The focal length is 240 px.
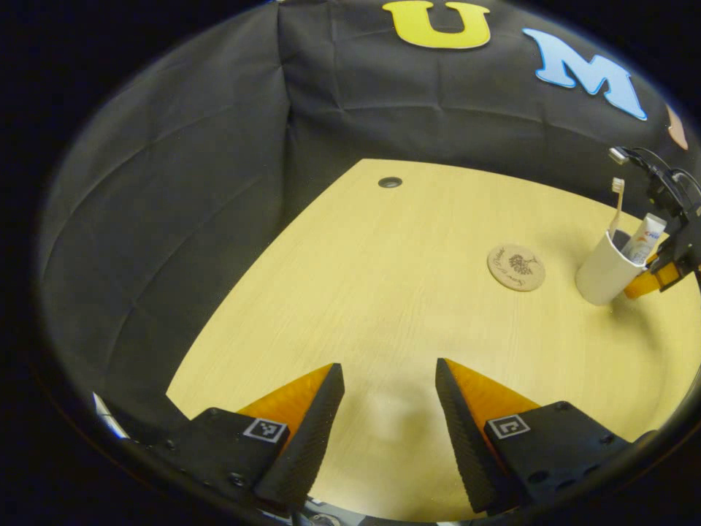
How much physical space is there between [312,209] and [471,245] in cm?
33.0

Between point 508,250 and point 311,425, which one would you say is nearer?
point 311,425

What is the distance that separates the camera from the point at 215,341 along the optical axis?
0.970ft

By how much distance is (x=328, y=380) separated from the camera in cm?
11.7

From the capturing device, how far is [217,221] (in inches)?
25.13

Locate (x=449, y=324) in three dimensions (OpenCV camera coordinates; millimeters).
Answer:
(121, 87, 261)

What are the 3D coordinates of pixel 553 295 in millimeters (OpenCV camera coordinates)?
(293, 53, 244)

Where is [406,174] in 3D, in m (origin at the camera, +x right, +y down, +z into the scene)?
(0.132, -0.251, 0.529)

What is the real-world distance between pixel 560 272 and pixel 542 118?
504 mm

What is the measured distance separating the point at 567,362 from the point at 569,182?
618 millimetres

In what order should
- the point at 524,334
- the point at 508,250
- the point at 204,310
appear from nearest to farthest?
the point at 524,334 → the point at 508,250 → the point at 204,310

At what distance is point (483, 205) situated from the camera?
15.84 inches

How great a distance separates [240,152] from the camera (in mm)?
612

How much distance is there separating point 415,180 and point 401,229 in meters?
0.190

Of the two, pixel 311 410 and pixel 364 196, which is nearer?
pixel 311 410

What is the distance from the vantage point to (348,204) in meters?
0.477

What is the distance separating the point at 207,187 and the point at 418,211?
1.933ft

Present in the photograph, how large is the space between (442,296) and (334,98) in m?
0.759

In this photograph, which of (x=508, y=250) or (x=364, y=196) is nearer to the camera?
(x=508, y=250)

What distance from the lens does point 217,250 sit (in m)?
0.670

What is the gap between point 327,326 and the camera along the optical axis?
0.292 metres

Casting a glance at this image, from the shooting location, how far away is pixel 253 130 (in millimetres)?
607

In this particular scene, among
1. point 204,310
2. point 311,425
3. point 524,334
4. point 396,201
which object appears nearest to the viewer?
point 311,425
